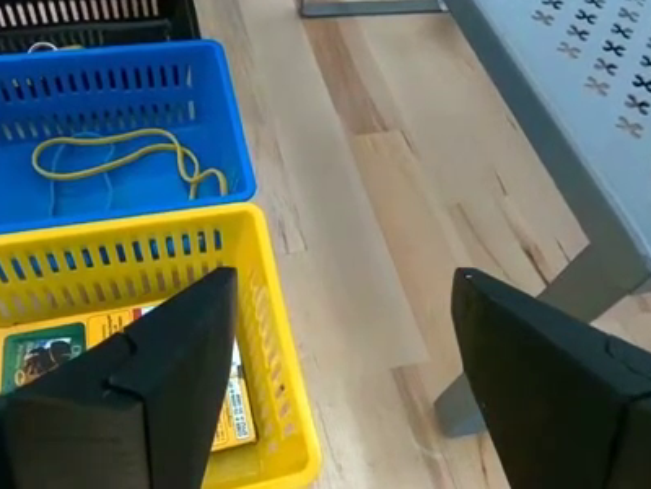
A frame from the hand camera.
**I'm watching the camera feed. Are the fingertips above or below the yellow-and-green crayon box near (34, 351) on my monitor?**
above

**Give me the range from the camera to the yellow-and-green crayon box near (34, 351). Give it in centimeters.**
22.6 centimetres

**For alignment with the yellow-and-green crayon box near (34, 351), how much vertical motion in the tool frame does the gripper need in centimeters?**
down: 8.6 centimetres

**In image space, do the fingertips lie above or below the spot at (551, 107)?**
below

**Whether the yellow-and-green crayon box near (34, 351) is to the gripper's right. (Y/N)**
N

